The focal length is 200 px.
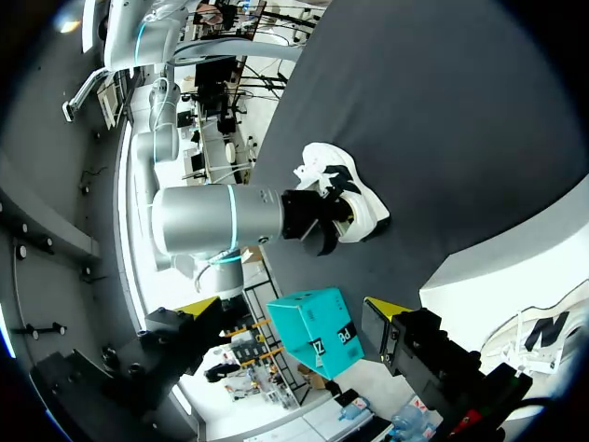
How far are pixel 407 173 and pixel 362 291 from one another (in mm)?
343

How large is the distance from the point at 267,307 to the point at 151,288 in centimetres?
294.4

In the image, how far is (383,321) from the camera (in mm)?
67

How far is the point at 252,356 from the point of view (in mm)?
2378

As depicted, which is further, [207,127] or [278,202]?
[207,127]

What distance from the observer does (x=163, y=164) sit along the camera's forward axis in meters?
3.327

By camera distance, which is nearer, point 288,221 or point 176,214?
point 176,214

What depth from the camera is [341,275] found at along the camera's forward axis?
580mm

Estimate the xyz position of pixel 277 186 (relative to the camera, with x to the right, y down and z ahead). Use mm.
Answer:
(-72, -147, 816)

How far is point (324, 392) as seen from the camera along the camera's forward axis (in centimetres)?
248.6

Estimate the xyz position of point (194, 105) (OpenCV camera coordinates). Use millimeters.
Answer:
(-2368, -2762, 3660)

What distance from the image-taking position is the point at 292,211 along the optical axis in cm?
31.3

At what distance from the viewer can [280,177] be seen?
77.3 centimetres

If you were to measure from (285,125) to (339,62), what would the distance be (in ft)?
1.060

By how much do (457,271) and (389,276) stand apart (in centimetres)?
24.2

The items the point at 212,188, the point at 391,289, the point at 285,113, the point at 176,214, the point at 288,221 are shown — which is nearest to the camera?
the point at 176,214

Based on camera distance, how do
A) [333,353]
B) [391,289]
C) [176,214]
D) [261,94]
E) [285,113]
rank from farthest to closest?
[261,94] → [285,113] → [333,353] → [391,289] → [176,214]

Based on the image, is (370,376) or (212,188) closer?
(212,188)

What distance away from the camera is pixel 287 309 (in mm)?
903

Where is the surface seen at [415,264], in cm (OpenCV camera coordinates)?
(25.2, 8.8, 34.8)

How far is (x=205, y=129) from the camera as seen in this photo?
372.1 centimetres

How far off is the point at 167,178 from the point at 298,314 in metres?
3.738
